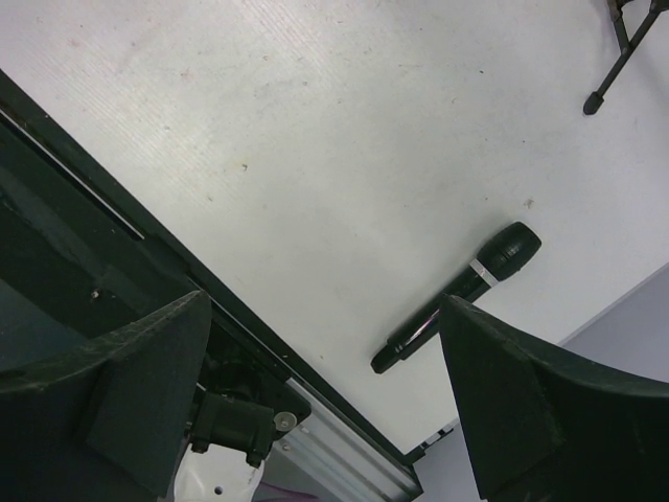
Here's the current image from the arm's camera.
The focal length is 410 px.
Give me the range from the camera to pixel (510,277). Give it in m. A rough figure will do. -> 0.49 metres
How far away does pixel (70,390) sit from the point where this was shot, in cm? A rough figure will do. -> 7 centimetres
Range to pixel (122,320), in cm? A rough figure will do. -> 46 centimetres
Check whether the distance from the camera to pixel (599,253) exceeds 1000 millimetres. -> no
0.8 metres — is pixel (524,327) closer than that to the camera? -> yes
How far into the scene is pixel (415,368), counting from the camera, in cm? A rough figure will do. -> 51 centimetres
